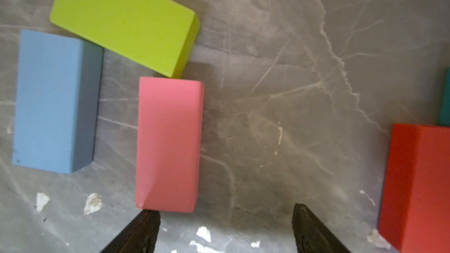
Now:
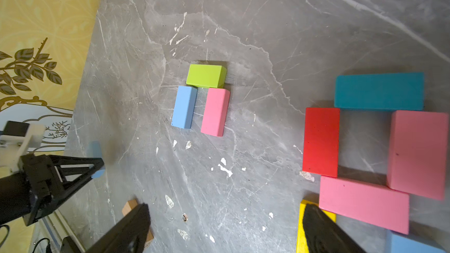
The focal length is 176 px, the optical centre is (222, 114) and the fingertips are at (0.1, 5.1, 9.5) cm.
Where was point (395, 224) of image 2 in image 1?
out of view
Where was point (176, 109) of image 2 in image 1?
[31, 113]
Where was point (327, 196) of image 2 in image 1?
out of view
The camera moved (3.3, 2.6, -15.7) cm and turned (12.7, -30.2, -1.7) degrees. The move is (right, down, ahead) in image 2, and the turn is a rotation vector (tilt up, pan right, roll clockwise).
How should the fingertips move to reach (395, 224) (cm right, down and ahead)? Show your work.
Match in image 1: out of view, so can't triangulate
Depth ~ 13.5 cm
Right of the camera ~ 13.4 cm
Down from the camera ~ 8.0 cm
Offset = (right, down, depth) - fingertips = (13.4, 8.0, 13.5) - (0.1, 5.1, 9.5) = (13.3, 2.9, 4.0) cm
Between the fingers? no
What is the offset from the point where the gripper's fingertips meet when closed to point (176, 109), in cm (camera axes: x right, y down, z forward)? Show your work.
Match in image 1: (31, 113)
Lens distortion: small
With the camera's turn undone = (31, 113) rotated by (-12.7, 30.2, 1.7) degrees = (166, 145)
Parallax in y = 145 - 109 = 36 px
Pixels from centre = 145 - 114 = 31 px
Depth = (focal length * move down - pixels from centre * move ahead) / parallax = (176 * 2.6 - 31 * (-15.7)) / 36 = (457.6 - (-486.7)) / 36 = 944.3 / 36 = 26.2 cm
Right of the camera ~ -6.8 cm
Down from the camera ~ -0.6 cm
Offset = (right, down, depth) - fingertips = (-6.8, -0.6, 26.2) - (0.1, 5.1, 9.5) = (-6.9, -5.7, 16.7) cm
Between the fingers? no
